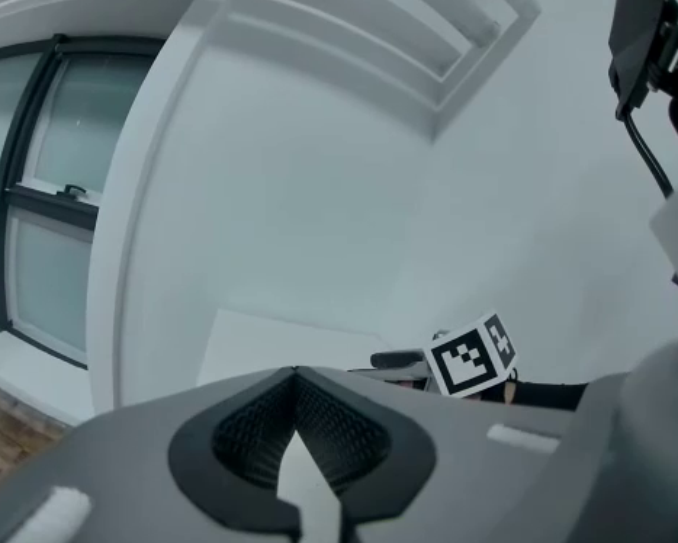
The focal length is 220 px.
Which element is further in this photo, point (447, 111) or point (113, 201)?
point (447, 111)

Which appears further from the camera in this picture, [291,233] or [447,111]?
[447,111]

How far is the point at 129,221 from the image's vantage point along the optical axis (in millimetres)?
451

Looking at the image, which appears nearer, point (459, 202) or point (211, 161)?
point (211, 161)

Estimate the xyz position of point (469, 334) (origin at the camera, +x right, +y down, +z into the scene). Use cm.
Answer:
(13.3, 6.3, 20.9)

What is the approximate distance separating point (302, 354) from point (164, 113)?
0.81m

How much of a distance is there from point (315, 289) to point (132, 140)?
0.75 meters

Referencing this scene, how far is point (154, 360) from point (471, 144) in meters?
1.35

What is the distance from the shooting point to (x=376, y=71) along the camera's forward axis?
676mm

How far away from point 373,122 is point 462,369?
81.3 centimetres

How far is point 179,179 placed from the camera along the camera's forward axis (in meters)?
0.51

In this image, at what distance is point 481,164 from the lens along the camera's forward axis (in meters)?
0.62

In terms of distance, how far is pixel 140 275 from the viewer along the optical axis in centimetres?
51.6

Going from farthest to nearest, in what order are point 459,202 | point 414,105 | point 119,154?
point 414,105, point 459,202, point 119,154

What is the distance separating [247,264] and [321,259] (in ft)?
0.80

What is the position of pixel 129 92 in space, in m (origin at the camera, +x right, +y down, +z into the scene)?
(-0.920, -0.842, 0.537)

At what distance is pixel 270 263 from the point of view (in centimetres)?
67.1

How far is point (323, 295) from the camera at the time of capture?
76.4 centimetres

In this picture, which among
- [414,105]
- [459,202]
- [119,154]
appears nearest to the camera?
[119,154]

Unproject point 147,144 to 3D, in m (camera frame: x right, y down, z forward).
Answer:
(-0.528, -0.366, 0.418)

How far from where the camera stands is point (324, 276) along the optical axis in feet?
2.46

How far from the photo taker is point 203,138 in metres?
0.51

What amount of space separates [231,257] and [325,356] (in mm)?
407
